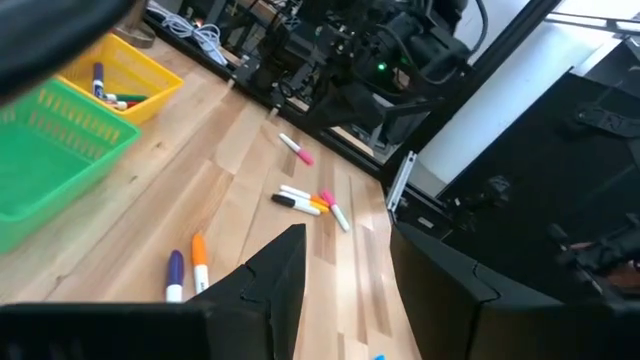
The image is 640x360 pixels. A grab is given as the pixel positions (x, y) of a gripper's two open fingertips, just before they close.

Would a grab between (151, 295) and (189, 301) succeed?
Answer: Yes

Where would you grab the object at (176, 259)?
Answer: [[164, 321], [181, 242]]

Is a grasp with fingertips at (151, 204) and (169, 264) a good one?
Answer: No

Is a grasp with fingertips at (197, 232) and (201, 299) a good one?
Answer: Yes

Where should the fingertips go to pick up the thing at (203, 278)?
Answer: [[190, 229], [202, 301]]

